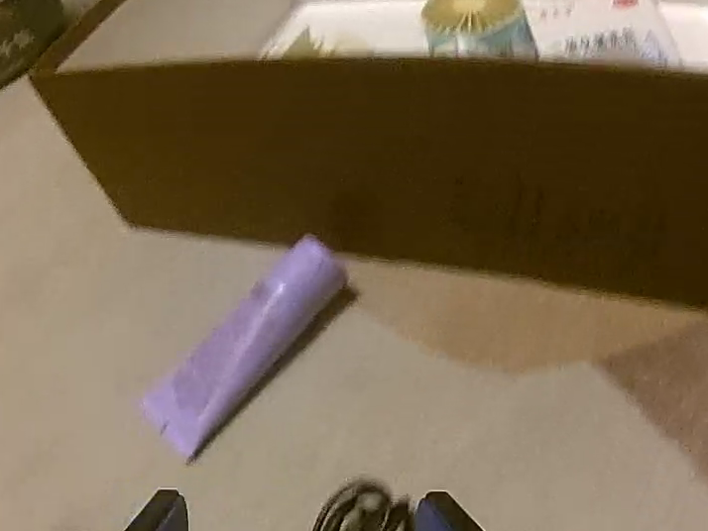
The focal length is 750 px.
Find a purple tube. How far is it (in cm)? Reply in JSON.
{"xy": [195, 398], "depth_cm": 32.7}
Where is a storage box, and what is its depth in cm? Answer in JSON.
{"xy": [581, 174], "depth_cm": 25.1}
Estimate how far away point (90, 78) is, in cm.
32.6
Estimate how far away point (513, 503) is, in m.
0.261
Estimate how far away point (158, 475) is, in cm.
32.1
